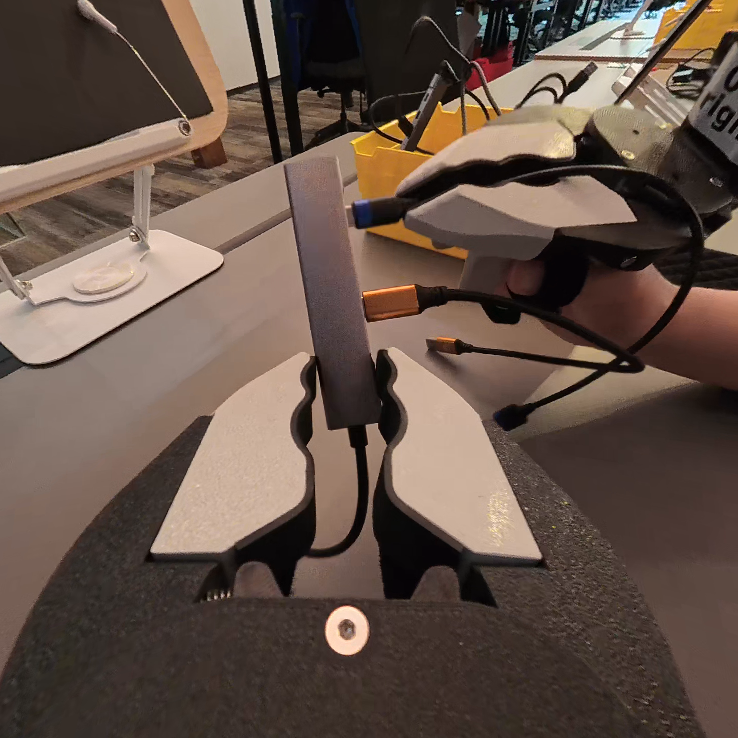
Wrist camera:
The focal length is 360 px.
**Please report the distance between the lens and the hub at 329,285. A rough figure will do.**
135 millimeters

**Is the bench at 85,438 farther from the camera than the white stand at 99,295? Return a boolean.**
false

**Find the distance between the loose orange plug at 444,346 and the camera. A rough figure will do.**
309 millimeters

